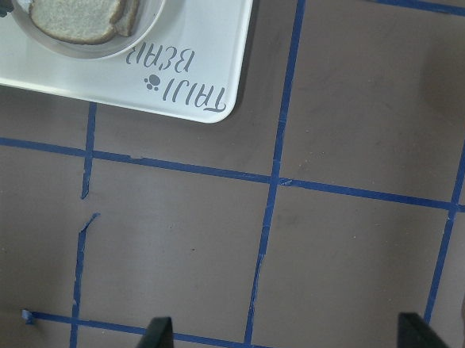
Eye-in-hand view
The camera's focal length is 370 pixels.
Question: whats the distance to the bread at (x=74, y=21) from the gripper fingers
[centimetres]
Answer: 42.7

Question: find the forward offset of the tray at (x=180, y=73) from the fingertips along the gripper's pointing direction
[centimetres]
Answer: 32.1

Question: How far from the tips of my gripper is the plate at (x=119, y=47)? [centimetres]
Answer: 42.5

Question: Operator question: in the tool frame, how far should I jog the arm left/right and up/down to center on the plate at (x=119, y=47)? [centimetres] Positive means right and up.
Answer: (-18.4, 20.9)

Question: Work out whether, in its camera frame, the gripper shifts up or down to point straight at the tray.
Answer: up

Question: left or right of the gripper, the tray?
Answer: left

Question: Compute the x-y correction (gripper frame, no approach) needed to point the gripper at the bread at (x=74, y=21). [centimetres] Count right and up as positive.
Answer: (-22.2, 22.8)

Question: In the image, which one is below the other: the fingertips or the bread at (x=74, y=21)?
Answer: the fingertips

